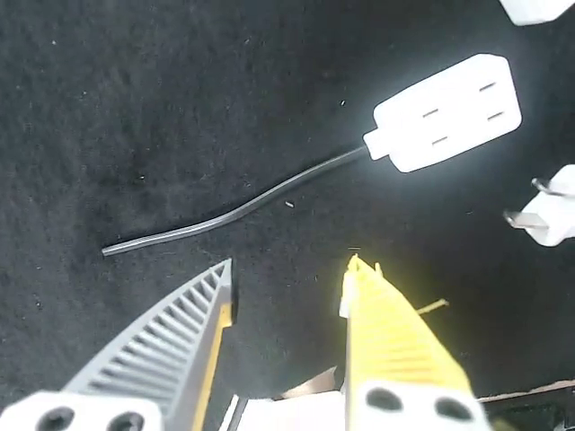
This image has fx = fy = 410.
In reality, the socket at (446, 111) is 3.2 cm wide.
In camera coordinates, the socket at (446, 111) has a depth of 15.2 cm.
